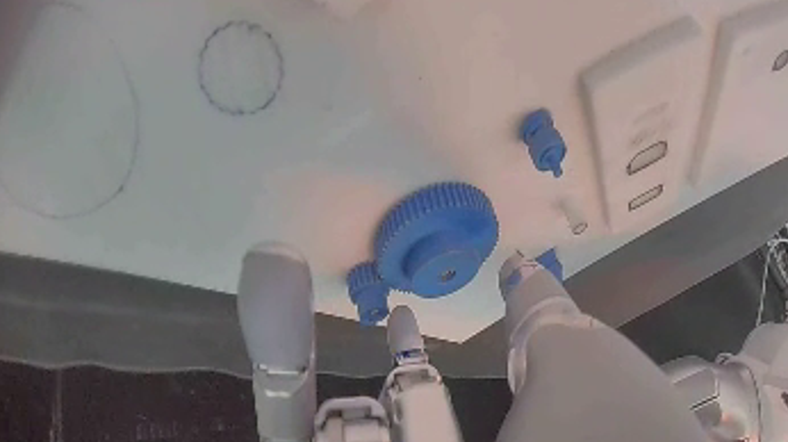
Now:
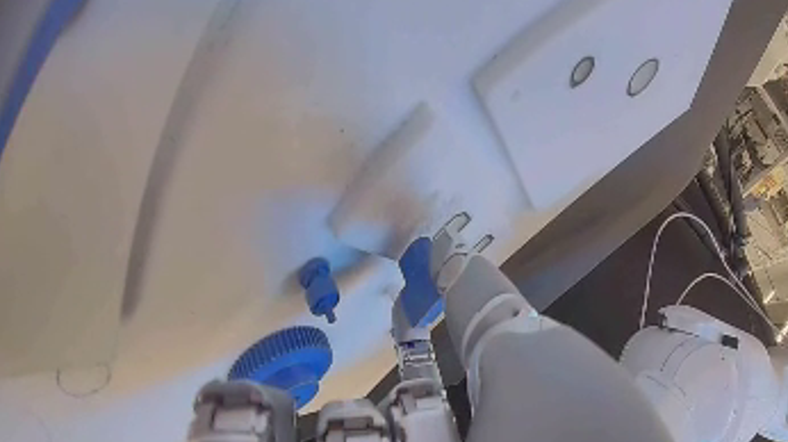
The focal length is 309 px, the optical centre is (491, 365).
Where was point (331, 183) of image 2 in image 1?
[611, 34]
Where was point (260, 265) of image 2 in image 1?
[512, 74]
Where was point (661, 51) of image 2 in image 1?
out of view
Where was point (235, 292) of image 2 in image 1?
[472, 88]
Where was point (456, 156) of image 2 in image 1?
[690, 82]
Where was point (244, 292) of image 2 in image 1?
[478, 96]
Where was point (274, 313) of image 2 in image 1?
[479, 151]
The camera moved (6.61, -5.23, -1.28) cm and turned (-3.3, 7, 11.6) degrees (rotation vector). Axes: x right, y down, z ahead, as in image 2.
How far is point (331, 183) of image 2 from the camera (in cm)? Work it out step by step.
In image 1: (611, 34)
Lens distortion: too large to triangulate
Depth ≈ 8.9 cm
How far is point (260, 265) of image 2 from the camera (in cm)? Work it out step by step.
In image 1: (512, 74)
Lens distortion: too large to triangulate
Depth ≈ 9.4 cm
